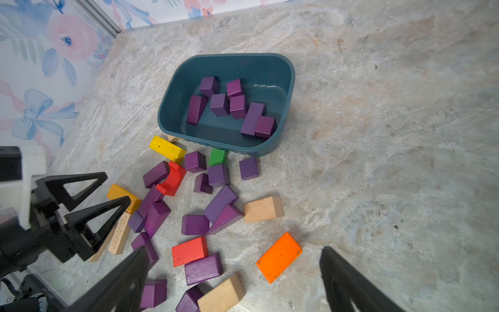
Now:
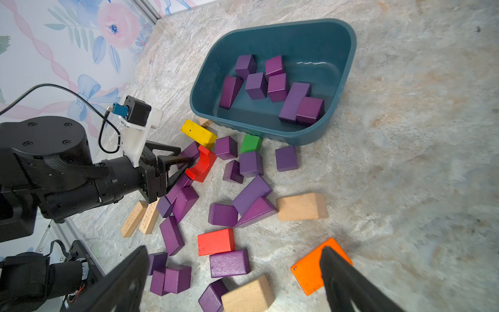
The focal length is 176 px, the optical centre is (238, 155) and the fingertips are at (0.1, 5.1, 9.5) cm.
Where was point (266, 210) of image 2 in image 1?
[234, 216]
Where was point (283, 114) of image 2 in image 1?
[244, 130]
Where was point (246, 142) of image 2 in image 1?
[213, 155]
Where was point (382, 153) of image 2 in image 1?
[320, 160]
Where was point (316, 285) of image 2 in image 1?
[277, 273]
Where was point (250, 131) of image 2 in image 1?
[216, 147]
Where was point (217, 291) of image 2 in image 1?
[193, 296]
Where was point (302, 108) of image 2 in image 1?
[258, 125]
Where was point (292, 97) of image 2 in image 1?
[250, 115]
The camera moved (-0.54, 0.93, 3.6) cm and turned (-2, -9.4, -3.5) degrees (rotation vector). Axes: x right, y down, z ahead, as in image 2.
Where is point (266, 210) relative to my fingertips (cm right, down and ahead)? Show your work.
Match in image 1: (234, 216)
Lens distortion: small
With the camera's turn undone = (234, 216) rotated by (2, 9.4, 3.5) degrees = (259, 210)
Parallax in x = 259 − 266 = -7 px, too small to triangulate
Depth ≈ 24.4 cm
Right of the camera ≈ 3.9 cm
Down from the camera ≈ 7.2 cm
Offset = (right, down, depth) − fingertips = (3.9, 7.2, 24.4) − (0.1, 5.1, 9.5) = (3.8, 2.1, 14.9) cm
If I closed now, would that point be between the fingertips? no
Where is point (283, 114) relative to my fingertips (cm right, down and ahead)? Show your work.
Match in image 1: (244, 130)
Lens distortion: small
With the camera's turn undone = (244, 130) rotated by (2, 9.4, 3.5) degrees = (275, 124)
Parallax in y = 124 − 114 = 10 px
Pixels from centre = 124 − 155 = -31 px
Depth = (focal length × move down − pixels from centre × move ahead) ÷ parallax = (176 × 0.93 − (-31) × 3.6) ÷ 10 = (163.68 − (-111.6)) ÷ 10 = 275.28 ÷ 10 = 27.5 cm
Right of the camera ≈ 7.1 cm
Down from the camera ≈ -6.0 cm
Offset = (right, down, depth) − fingertips = (7.1, -6.0, 27.5) − (0.1, 5.1, 9.5) = (7.0, -11.1, 18.0) cm
If I closed now, would that point be between the fingertips? no
